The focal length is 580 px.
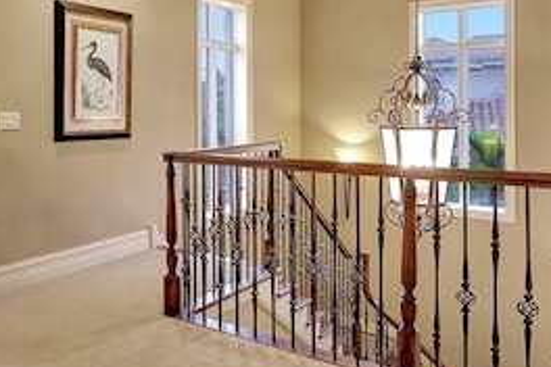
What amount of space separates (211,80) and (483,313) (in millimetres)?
3364

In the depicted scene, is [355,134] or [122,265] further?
[355,134]

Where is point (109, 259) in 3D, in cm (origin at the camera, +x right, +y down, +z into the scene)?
(-127, 57, 437)

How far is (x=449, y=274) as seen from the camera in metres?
6.08

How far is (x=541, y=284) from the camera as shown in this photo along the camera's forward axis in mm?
5800

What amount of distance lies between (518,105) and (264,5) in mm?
2594

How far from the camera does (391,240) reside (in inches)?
251

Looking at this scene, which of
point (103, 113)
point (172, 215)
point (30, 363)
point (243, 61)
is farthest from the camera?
point (243, 61)

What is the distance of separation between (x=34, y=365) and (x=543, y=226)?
4.65 meters

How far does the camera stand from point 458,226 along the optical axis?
579cm

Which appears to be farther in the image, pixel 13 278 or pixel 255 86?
pixel 255 86

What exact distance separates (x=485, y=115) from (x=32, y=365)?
479 cm

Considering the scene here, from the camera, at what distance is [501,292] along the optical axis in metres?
5.76

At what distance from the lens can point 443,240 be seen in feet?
19.7

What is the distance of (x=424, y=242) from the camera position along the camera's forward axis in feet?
20.4

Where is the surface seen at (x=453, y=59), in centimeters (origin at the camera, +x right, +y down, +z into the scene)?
(174, -127, 601)

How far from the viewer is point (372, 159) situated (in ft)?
21.1

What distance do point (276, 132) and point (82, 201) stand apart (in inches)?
107

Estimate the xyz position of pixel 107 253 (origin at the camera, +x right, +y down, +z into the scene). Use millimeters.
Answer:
(-1283, 519, 4352)

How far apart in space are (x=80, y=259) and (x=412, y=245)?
97.3 inches

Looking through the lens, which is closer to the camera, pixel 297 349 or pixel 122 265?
pixel 297 349

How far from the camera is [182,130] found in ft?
16.5

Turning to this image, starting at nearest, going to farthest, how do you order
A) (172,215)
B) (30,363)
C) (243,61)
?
1. (30,363)
2. (172,215)
3. (243,61)
